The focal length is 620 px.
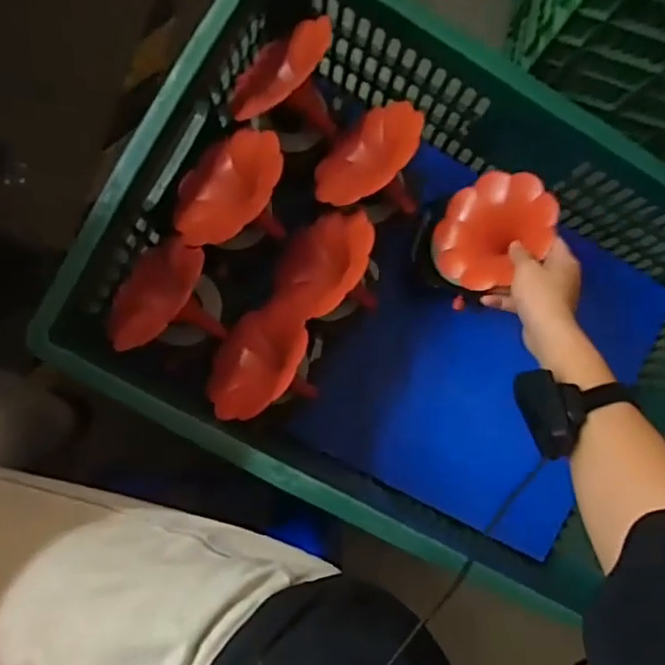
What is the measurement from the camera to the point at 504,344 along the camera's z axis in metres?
0.737

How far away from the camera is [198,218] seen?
648 mm

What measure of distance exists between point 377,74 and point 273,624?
597 millimetres

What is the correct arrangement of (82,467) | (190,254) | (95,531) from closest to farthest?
(95,531) → (190,254) → (82,467)

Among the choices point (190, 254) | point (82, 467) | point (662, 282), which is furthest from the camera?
point (82, 467)

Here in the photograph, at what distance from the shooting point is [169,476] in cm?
98.0

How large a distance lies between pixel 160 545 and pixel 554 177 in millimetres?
604

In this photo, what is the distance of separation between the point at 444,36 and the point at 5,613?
594 mm

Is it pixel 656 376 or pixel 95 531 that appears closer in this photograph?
pixel 95 531

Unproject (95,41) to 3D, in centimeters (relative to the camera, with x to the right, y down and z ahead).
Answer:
(-34.4, -42.5, 99.0)

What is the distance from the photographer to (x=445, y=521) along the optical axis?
2.476 feet

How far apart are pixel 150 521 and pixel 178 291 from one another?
0.753ft

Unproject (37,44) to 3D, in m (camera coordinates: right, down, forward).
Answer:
(-0.407, -0.399, 0.948)

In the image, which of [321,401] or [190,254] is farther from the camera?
[321,401]

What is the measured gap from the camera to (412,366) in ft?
2.484

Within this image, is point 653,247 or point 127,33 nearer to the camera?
point 653,247

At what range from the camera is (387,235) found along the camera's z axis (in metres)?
0.730

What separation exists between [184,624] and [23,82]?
2.734 ft

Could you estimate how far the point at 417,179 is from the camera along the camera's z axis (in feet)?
2.542

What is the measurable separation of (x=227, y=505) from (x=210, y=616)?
600mm

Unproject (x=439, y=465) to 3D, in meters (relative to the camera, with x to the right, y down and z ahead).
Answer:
(0.133, 0.164, 0.750)

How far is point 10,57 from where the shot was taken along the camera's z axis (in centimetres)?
92.8

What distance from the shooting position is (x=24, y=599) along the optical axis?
0.407 m
